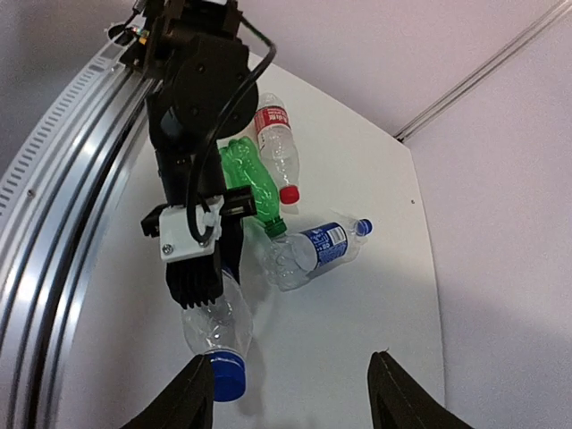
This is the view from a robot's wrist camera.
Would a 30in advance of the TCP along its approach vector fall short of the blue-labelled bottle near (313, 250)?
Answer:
no
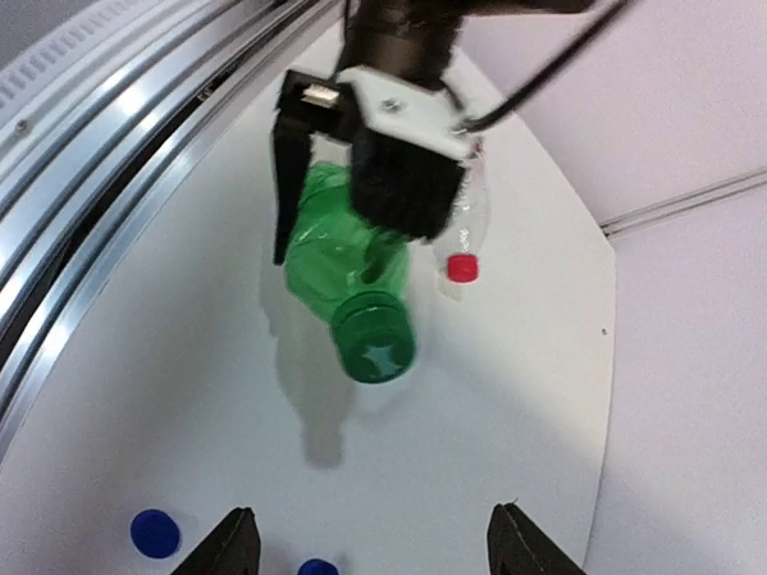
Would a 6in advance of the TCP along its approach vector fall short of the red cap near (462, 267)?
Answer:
yes
